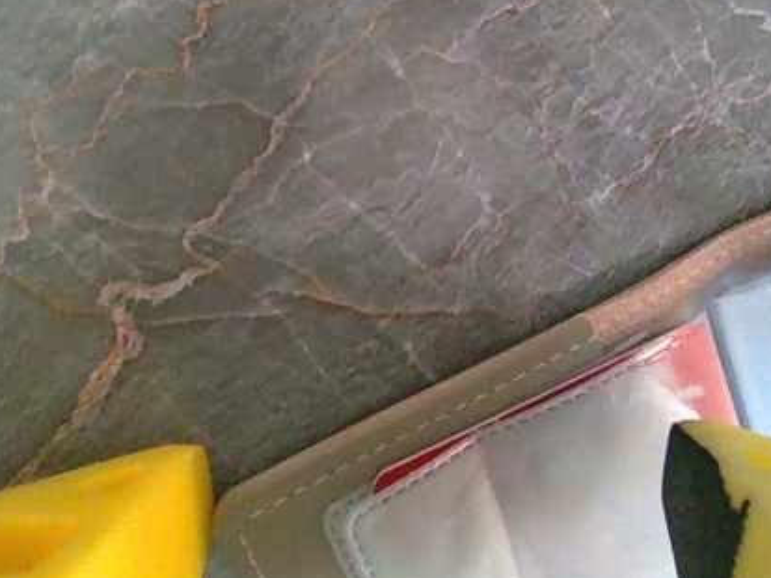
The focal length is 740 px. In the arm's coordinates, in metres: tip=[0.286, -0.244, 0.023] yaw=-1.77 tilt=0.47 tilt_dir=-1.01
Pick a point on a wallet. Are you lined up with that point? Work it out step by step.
Wallet: pixel (310, 536)
Where the gripper would land: (410, 423)
Error right in the image ≈ -0.014 m
Error up in the image ≈ -0.014 m
Image right, in the arm's axes = (cos(yaw), sin(yaw)) = (cos(-1.77), sin(-1.77)) = (-0.198, -0.980)
Image up, in the arm's axes = (-sin(yaw), cos(yaw)) = (0.980, -0.198)
Move = error right × image right + error up × image up = -0.014 × (-0.198, -0.980) + (-0.014) × (0.980, -0.198) = (-0.011, 0.016) m
Target = tip + move = (0.286, -0.244) + (-0.011, 0.016) = (0.275, -0.228) m
Distance to move = √((-0.011)² + 0.016²) = 0.019 m
Lined up (within 0.02 m)? 0.019 < 0.02, so yes
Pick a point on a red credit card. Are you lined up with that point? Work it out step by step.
Red credit card: pixel (686, 353)
Where the gripper would land: (410, 423)
Error right in the image ≈ 0.043 m
Error up in the image ≈ 0.007 m
Image right, in the arm's axes = (cos(yaw), sin(yaw)) = (cos(-1.77), sin(-1.77)) = (-0.198, -0.980)
Image up, in the arm's axes = (-sin(yaw), cos(yaw)) = (0.980, -0.198)
Move = error right × image right + error up × image up = 0.043 × (-0.198, -0.980) + 0.007 × (0.980, -0.198) = (-0.002, -0.044) m
Target = tip + move = (0.286, -0.244) + (-0.002, -0.044) = (0.284, -0.288) m
Distance to move = √((-0.002)² + (-0.044)²) = 0.044 m
Lined up (within 0.02 m)? 0.044 ≥ 0.02, so no
